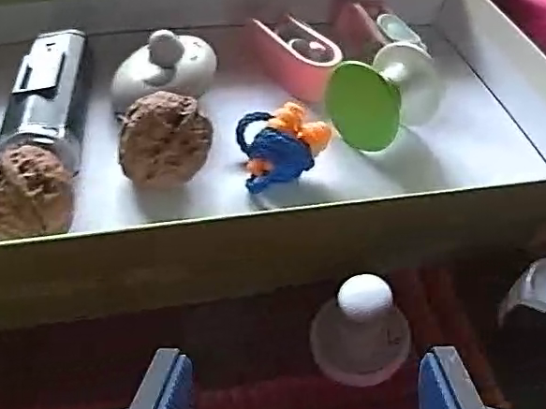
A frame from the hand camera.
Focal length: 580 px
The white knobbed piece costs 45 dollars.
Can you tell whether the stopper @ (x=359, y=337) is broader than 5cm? Nope.
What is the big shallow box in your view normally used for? It is used for holding and storing things.
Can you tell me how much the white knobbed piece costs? 45 dollars
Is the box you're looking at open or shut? It is open at the top.
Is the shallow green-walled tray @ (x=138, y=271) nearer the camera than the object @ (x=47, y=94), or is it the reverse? The shallow green-walled tray.
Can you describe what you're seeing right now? I see a shallow open box holding two rough brown lumps, a blue and orange knotted cord, a green and white spool-like item and other small objects, with a white round-knobbed object in front of it between my blue gripper fingers.
